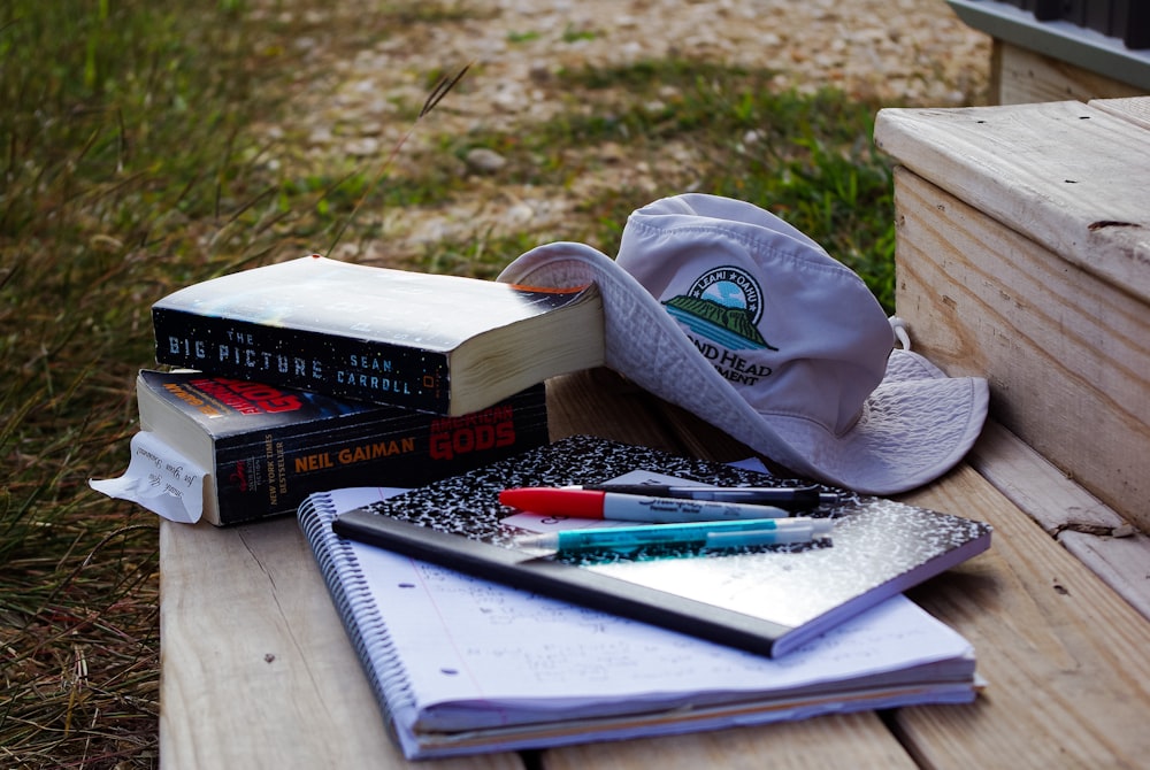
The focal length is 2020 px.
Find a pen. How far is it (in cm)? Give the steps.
Location: (683, 534)
Edges: (515, 541), (830, 528)
Apparent size = √((830 − 515)² + (541 − 528)²) = 315 px
True size ≈ 13.1 cm
Depth = focal length × true size / apparent size = 2020 × 13.1 / 315 = 84.0 cm
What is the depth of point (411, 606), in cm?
81.2
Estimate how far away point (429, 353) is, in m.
0.897
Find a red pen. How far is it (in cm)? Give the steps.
Location: (630, 506)
Edges: (499, 499), (789, 515)
Apparent size = √((789 − 499)² + (515 − 499)²) = 290 px
True size ≈ 12.4 cm
Depth = focal length × true size / apparent size = 2020 × 12.4 / 290 = 86.4 cm
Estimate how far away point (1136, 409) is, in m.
0.895
